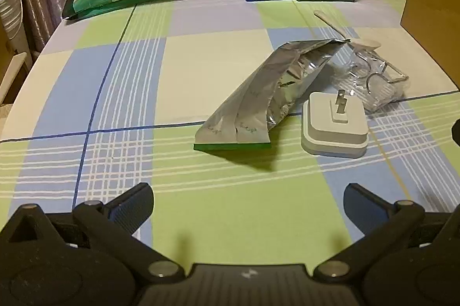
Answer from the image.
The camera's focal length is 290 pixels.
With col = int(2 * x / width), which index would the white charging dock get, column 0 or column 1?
column 1
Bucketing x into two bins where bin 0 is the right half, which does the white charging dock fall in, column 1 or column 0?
column 0
